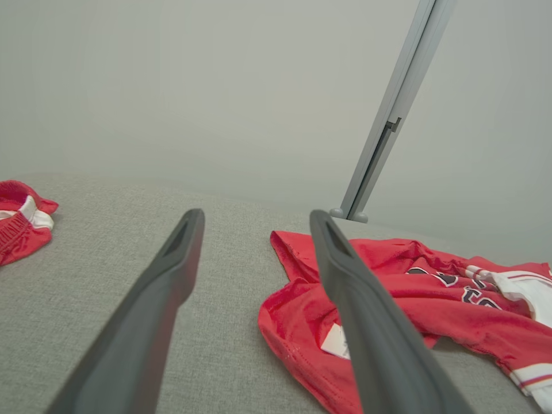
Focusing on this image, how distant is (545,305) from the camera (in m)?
0.34

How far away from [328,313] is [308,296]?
2.2cm

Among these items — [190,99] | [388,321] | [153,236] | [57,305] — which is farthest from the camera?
[190,99]

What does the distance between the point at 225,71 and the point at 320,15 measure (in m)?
0.23

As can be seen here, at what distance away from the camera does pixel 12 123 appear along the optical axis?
66.3 centimetres

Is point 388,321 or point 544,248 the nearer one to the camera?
point 388,321

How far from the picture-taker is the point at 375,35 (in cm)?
57.3

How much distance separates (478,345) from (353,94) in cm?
53.2

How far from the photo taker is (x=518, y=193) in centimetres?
74.8

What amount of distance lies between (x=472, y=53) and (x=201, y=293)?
28.12 inches

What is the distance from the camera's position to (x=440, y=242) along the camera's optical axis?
47.5cm

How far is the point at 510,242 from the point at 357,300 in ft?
3.31

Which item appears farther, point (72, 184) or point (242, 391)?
point (72, 184)

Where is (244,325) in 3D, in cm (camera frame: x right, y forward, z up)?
(-2.7, 24.3, -10.1)

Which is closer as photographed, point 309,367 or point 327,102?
point 309,367

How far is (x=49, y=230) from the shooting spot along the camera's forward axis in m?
0.28

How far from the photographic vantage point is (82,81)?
616 mm

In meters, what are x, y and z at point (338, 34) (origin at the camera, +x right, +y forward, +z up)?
(0.131, 0.573, 0.357)

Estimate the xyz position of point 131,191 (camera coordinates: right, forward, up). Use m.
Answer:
(-0.212, 0.405, 0.022)

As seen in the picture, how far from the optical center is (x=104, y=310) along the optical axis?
22.7 centimetres

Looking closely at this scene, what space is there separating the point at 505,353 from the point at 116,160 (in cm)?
81.2

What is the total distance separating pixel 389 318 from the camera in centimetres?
6.4

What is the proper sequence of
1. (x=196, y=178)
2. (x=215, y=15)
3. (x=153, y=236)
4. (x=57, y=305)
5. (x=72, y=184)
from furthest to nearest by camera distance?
1. (x=196, y=178)
2. (x=215, y=15)
3. (x=72, y=184)
4. (x=153, y=236)
5. (x=57, y=305)
